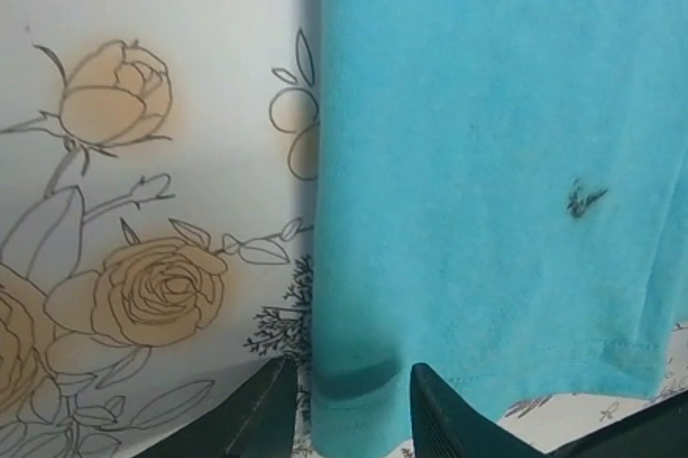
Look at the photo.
Input: Left or right: where is the turquoise cloth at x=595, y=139 relative to the jaws? Answer in JSON.
Output: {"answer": "right"}
Input: What advance is still needed to bring the fingertips level with the turquoise cloth? In inches, please. Answer in JSON.
Output: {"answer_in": 1.9}
